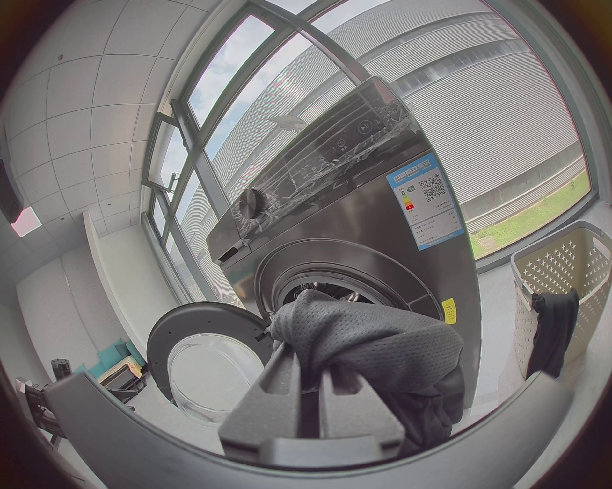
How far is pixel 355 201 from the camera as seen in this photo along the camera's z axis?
0.219m

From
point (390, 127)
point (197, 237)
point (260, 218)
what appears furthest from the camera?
point (197, 237)

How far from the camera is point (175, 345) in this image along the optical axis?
33.7 cm

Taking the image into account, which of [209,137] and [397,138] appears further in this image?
[209,137]

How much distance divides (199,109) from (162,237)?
2.737 m

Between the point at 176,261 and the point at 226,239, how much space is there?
135.62 inches

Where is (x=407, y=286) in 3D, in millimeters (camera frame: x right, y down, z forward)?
(156, 66, 228)

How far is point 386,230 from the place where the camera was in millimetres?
212

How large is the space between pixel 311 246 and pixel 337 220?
71mm

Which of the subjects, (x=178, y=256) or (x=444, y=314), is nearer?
(x=444, y=314)

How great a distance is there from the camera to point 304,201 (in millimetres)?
252

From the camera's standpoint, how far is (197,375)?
31.5cm

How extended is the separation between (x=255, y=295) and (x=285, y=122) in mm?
1088

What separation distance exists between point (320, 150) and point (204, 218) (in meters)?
1.993

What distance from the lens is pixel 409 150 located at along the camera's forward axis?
0.163 meters

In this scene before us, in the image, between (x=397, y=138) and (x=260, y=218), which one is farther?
(x=260, y=218)

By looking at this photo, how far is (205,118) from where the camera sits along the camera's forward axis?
1269mm

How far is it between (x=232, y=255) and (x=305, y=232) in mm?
242

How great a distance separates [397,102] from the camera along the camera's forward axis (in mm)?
143

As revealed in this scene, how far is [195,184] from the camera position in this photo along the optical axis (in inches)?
65.23

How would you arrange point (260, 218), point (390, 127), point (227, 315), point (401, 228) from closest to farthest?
point (390, 127) → point (401, 228) → point (260, 218) → point (227, 315)

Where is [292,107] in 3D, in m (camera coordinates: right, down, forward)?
(-0.091, -0.889, 0.888)

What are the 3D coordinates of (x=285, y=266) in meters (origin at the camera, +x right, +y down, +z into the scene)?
(-0.045, 0.047, 0.343)
